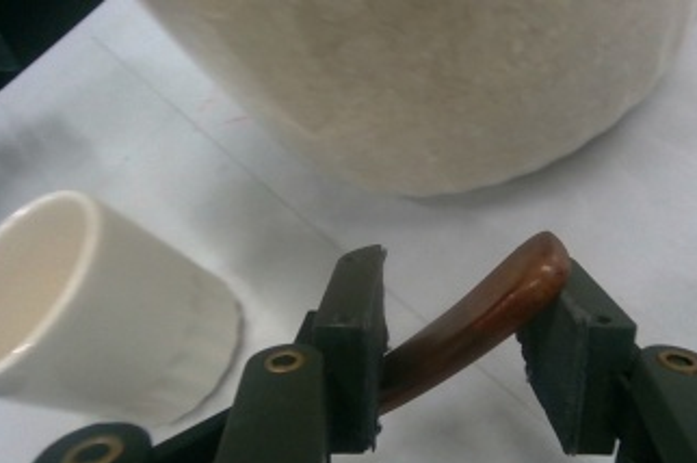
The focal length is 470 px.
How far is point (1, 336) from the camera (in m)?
0.15
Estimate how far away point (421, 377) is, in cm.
8.8
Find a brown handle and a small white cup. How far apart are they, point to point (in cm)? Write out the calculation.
Brown handle: pixel (524, 282), depth ≈ 8.6 cm
Small white cup: pixel (96, 321), depth ≈ 12.8 cm
Offset across the image ≈ 10.8 cm
Depth offset = 12.8 - 8.6 = 4.2 cm
Straight-line distance = √(offset across the image² + depth offset²) = √(10.8² + 4.2²) = 11.6 cm
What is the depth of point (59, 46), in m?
0.41
